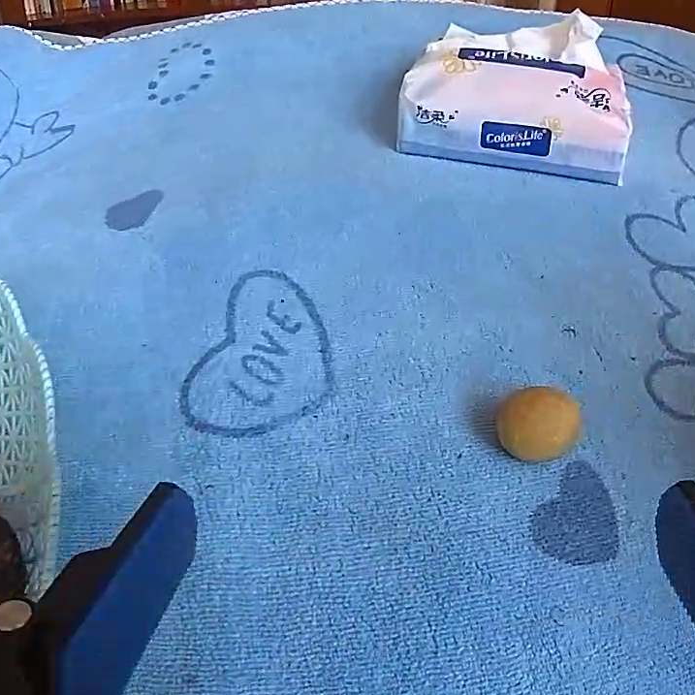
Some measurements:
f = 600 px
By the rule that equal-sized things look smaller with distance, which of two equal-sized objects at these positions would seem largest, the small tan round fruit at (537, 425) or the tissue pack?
The small tan round fruit.
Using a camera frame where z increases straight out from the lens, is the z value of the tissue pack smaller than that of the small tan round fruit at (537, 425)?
No.
